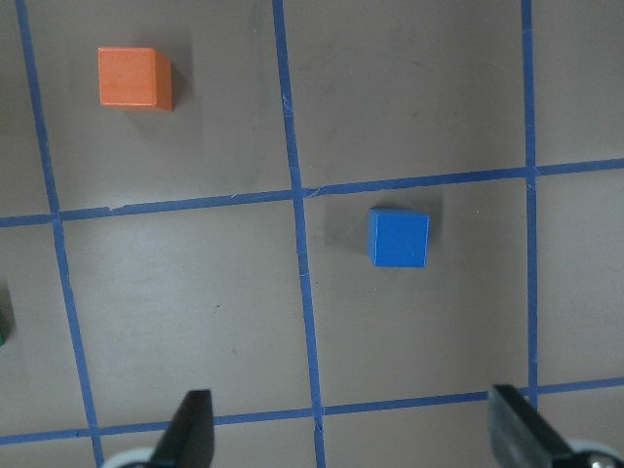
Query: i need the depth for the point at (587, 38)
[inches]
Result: 17.3
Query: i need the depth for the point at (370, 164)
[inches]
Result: 17.9
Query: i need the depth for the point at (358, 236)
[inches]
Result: 18.4
